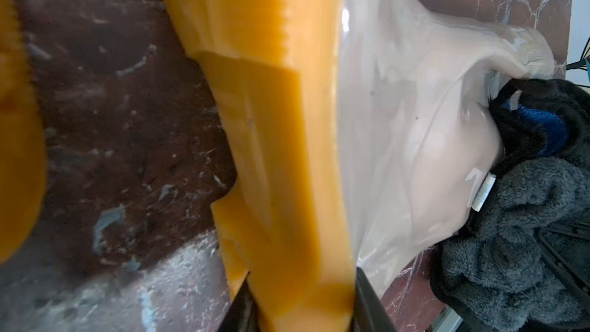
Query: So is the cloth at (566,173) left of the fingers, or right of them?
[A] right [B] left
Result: [A] right
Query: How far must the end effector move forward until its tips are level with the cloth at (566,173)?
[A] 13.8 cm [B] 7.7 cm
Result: [B] 7.7 cm
